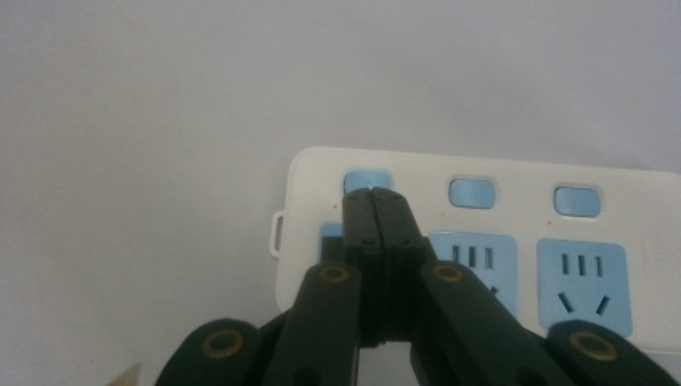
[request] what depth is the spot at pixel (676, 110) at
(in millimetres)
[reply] 176
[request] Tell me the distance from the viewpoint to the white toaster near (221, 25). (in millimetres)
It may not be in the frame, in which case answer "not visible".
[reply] not visible
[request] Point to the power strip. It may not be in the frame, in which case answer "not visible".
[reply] (514, 234)
